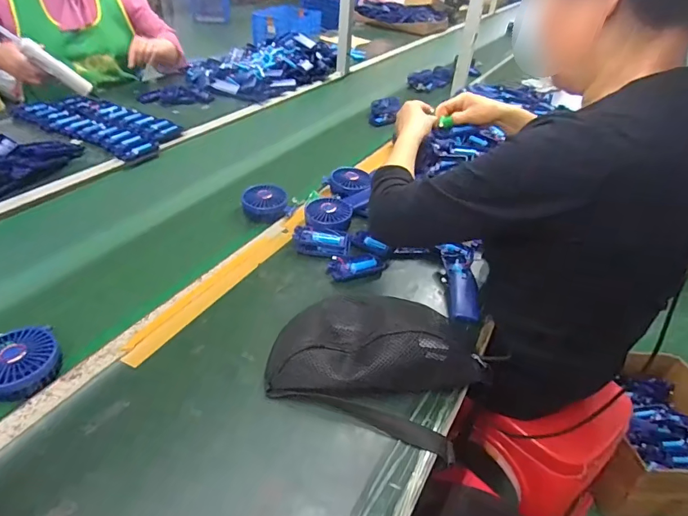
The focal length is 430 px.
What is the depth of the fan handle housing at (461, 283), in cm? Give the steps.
Endpoints: (455, 244), (466, 322)
True span: about 13.5 cm
Apparent span = sqrt((466 - 455)^2 + (322 - 244)^2) = 79 px
Distance = focal length * true span / apparent span = 430 * 13.5 / 79 = 73.5 cm
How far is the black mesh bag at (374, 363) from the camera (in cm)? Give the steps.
Endpoints: (293, 317), (475, 382)
True span: about 25.4 cm
Apparent span = sqrt((475 - 293)^2 + (382 - 317)^2) = 193 px
Distance = focal length * true span / apparent span = 430 * 25.4 / 193 = 56.6 cm
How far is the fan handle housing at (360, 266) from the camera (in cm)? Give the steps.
Endpoints: (326, 270), (387, 265)
True span: about 10.6 cm
Apparent span = sqrt((387 - 326)^2 + (270 - 265)^2) = 61 px
Distance = focal length * true span / apparent span = 430 * 10.6 / 61 = 74.7 cm
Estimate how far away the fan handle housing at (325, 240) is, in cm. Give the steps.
Endpoints: (292, 238), (350, 248)
True span: about 10.5 cm
Apparent span = sqrt((350 - 292)^2 + (248 - 238)^2) = 59 px
Distance = focal length * true span / apparent span = 430 * 10.5 / 59 = 76.5 cm
